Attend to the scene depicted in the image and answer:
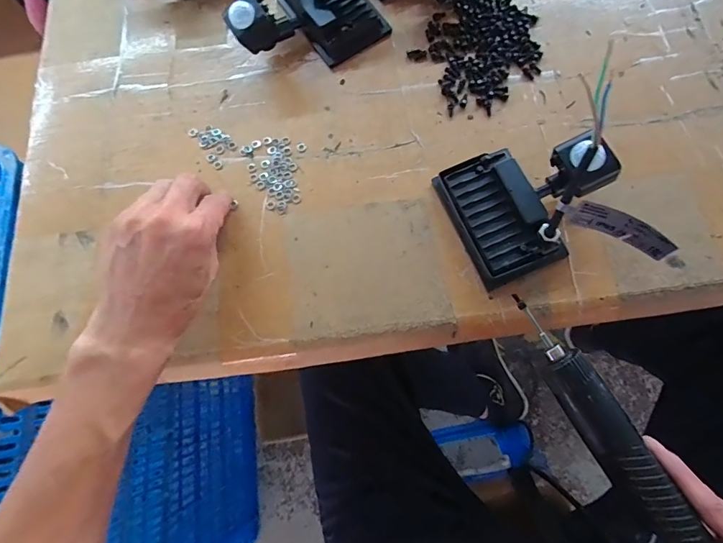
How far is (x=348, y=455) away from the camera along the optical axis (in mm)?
508

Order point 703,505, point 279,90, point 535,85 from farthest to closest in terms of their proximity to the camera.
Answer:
point 279,90 > point 535,85 > point 703,505

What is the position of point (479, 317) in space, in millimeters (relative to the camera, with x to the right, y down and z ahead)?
(95, 36, 336)

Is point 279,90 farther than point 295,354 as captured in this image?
Yes

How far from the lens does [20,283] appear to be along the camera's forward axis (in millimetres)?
398

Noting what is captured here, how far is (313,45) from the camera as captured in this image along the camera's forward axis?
0.420 m

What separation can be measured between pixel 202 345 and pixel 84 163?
0.214 metres

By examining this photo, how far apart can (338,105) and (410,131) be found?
75 millimetres

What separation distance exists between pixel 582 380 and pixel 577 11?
0.351 meters

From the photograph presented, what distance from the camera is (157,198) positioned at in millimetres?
323

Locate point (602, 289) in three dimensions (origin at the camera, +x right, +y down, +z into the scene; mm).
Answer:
(193, 14, 326)

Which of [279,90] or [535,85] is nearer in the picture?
[535,85]

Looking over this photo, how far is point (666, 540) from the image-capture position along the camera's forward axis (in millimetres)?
268

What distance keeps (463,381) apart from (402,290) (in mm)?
549

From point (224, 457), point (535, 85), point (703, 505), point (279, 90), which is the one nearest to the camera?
point (703, 505)

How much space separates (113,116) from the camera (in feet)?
1.421

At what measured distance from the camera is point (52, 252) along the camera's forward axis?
15.89 inches

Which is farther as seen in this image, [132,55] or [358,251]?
[132,55]

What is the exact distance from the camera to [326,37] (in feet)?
1.301

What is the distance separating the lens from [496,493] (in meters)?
0.594

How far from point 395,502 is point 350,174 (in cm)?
35.9

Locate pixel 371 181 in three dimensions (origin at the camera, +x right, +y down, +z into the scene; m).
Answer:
(0.010, -0.081, 0.376)

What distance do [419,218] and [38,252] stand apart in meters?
0.333
